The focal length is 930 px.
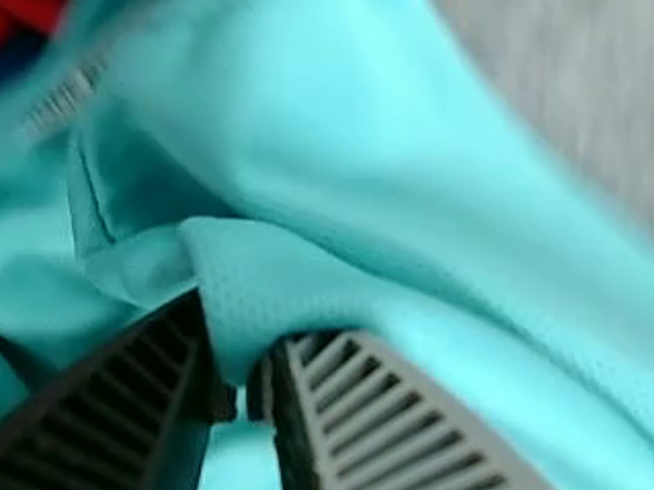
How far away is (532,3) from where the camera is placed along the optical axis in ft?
0.719

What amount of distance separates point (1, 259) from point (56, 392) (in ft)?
0.224

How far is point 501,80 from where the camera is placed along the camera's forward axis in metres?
0.216

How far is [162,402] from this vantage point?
4.23 inches

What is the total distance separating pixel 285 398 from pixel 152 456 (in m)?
0.018

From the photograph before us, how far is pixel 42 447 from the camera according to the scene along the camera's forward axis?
95 millimetres

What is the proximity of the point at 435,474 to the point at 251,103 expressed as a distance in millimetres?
74

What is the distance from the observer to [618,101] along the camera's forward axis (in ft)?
0.735

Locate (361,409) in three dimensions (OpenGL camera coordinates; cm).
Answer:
(0.4, -1.8, -10.4)

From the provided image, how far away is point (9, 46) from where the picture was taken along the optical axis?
18.2 centimetres

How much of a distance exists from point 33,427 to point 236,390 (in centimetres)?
3.5

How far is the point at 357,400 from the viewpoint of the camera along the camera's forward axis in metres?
0.105

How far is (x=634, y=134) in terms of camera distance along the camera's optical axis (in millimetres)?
225

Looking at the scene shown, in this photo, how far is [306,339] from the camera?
0.118 metres

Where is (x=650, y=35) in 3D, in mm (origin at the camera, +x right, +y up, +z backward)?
(78, 51, -227)

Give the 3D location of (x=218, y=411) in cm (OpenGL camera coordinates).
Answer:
(-1.4, -2.2, -12.4)
